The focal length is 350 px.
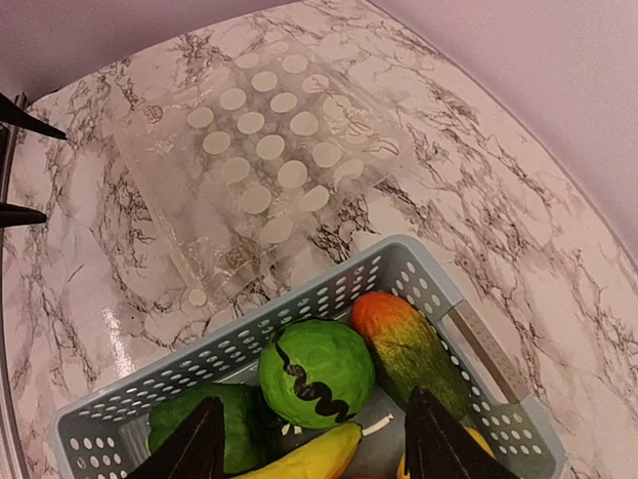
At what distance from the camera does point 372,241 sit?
33.4cm

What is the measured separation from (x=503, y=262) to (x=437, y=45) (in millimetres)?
393

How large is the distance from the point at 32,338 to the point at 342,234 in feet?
1.14

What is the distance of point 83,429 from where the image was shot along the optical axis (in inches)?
7.60

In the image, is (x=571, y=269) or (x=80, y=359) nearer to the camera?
(x=80, y=359)

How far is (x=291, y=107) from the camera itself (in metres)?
0.43

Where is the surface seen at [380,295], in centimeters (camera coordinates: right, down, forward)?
(4.6, 4.3, 26.2)

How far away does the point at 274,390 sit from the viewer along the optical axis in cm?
20.5

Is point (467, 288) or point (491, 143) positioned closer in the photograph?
point (467, 288)

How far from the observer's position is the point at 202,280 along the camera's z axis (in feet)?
1.03

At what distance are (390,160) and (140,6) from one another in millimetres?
562

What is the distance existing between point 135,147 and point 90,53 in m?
0.35

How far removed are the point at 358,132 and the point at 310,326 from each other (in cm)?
26.1

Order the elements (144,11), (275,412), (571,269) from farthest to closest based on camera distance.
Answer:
(144,11), (571,269), (275,412)

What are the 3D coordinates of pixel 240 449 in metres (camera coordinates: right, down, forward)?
(-0.047, 0.127, 0.185)

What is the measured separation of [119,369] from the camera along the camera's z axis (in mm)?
270

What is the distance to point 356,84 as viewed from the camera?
0.45 meters

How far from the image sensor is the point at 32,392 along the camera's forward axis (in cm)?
25.1

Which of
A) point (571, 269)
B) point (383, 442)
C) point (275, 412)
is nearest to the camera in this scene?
point (275, 412)

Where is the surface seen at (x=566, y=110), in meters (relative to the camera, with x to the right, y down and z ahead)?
(0.324, -0.165, 0.360)

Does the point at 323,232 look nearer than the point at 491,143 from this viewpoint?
Yes

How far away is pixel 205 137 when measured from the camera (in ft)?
1.32

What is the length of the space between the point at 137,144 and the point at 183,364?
31.6cm
